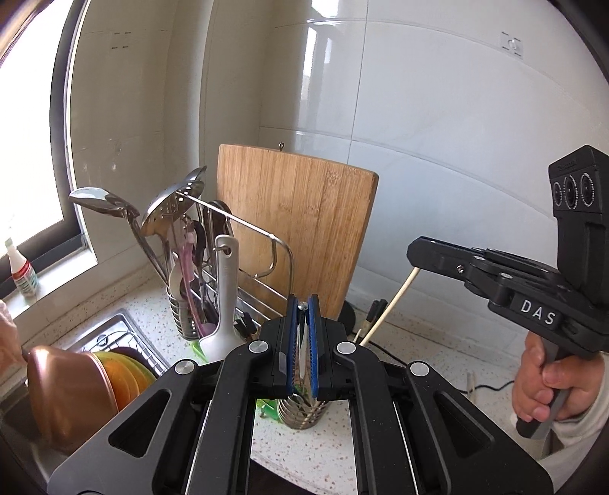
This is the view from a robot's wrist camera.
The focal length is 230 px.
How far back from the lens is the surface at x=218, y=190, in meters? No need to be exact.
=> 0.35 meters.
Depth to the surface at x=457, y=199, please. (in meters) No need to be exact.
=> Somewhere near 0.40 meters.
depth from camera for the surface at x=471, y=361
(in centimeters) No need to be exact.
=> Depth: 47 centimeters.
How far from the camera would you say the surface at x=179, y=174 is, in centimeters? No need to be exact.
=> Somewhere near 52 centimeters.
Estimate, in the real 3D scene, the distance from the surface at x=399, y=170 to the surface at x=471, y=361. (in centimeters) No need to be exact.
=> ~55 centimeters
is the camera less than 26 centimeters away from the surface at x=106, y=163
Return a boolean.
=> False
